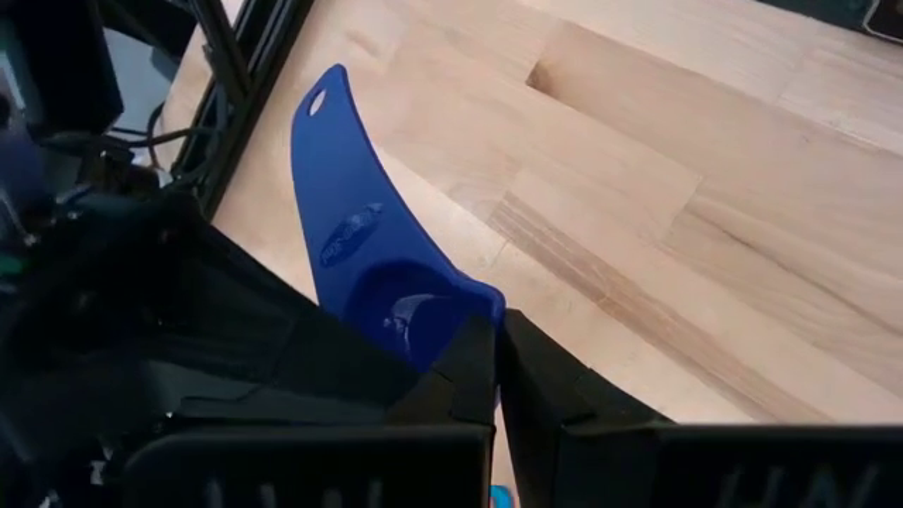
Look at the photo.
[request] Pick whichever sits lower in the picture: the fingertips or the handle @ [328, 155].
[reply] the fingertips
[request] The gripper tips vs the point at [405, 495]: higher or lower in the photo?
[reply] higher
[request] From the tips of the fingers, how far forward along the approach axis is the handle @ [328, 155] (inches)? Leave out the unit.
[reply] 2.1
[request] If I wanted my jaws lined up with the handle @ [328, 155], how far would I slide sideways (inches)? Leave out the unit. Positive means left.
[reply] 2.0
